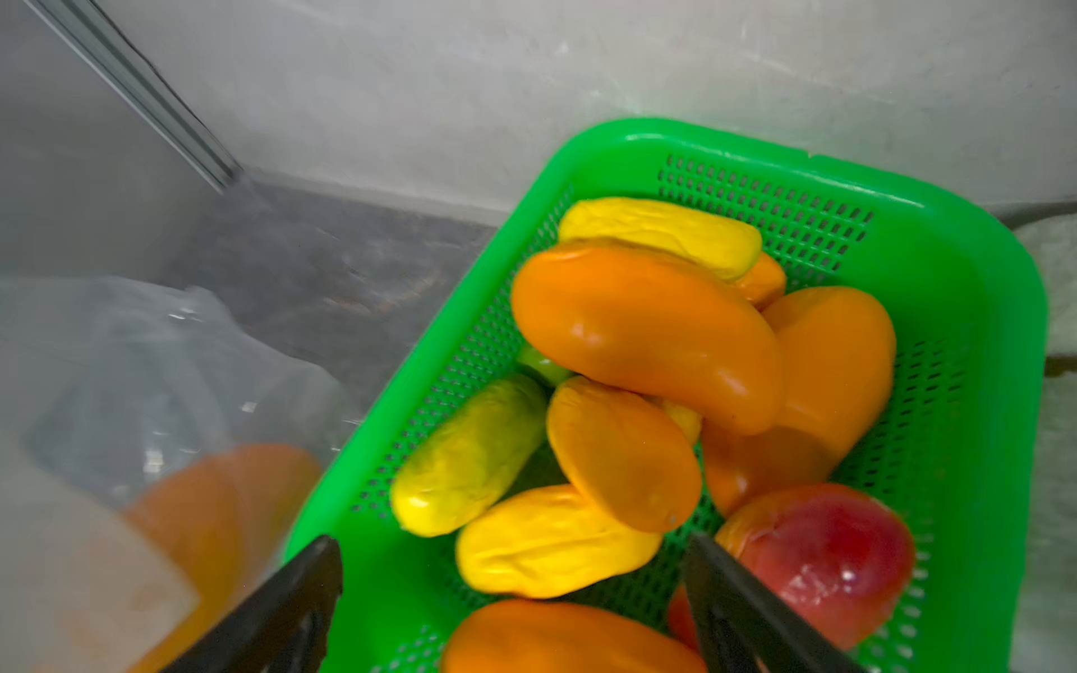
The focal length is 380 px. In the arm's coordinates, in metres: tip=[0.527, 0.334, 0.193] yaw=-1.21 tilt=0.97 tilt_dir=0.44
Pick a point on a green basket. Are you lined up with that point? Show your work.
Green basket: at (757, 146)
Spot straight below the gripper: (547, 557)
Offset right in the image ≈ 0.136 m
Offset up in the image ≈ 0.205 m
Image right, in the arm's axes = (cos(yaw), sin(yaw)) = (cos(-1.21), sin(-1.21)) = (0.353, -0.936)
Image up, in the arm's axes = (-sin(yaw), cos(yaw)) = (0.936, 0.353)
Move = offset right · image right + offset up · image up = 0.136 · (0.353, -0.936) + 0.205 · (0.936, 0.353) = (0.240, -0.055) m
Target = tip + move = (0.527, 0.334) + (0.240, -0.055) = (0.767, 0.279) m
Distance to move = √(0.240² + (-0.055)²) = 0.246 m
Lined up (within 0.02 m)? 0.246 ≥ 0.02, so no
